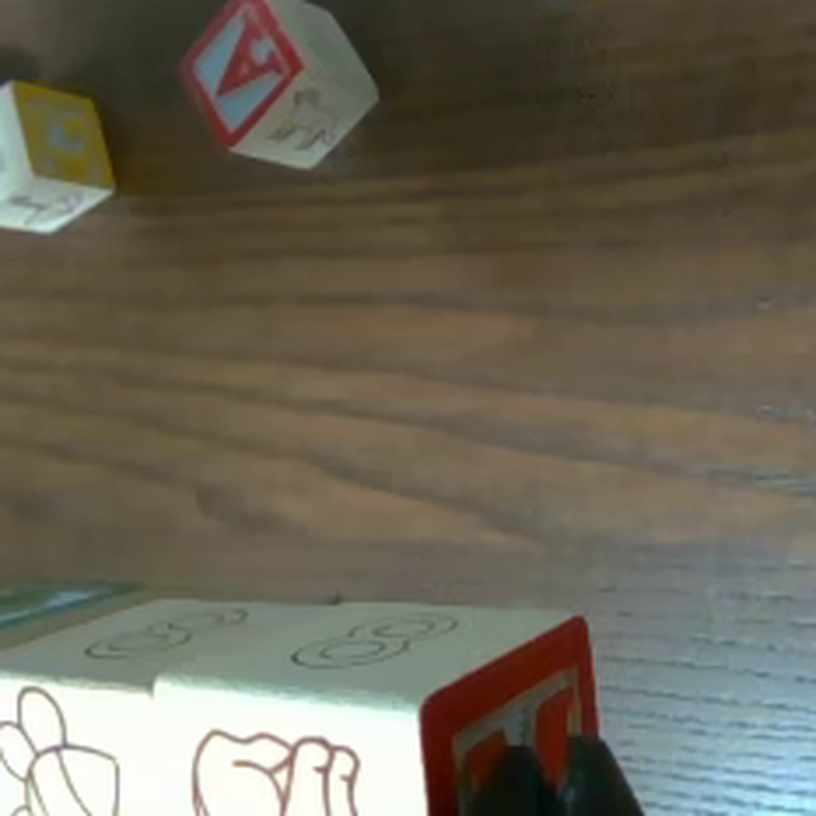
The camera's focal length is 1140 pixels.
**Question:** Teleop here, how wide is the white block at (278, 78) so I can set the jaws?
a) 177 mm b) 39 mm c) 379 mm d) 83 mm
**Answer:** b

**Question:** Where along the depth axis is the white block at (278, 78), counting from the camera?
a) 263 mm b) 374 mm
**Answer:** a

